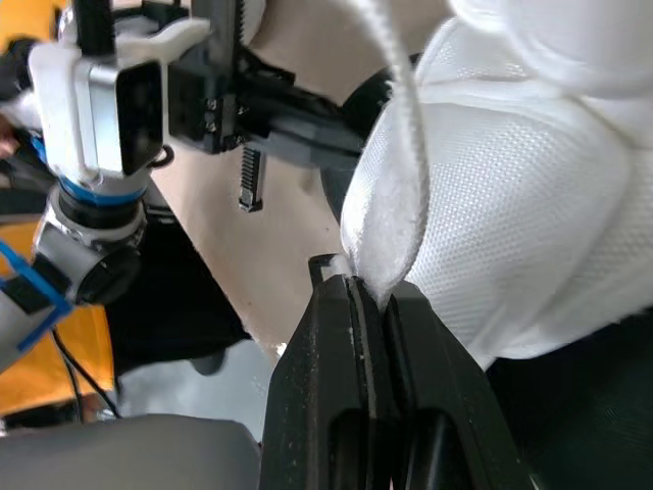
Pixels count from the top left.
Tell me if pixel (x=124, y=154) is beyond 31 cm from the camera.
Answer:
No.
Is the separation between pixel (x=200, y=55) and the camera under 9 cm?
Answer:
No.
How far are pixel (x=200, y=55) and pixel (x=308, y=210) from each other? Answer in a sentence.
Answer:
It comes to 10.8 cm.
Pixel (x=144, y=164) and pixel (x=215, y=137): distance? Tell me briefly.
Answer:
Close to 3.3 cm.
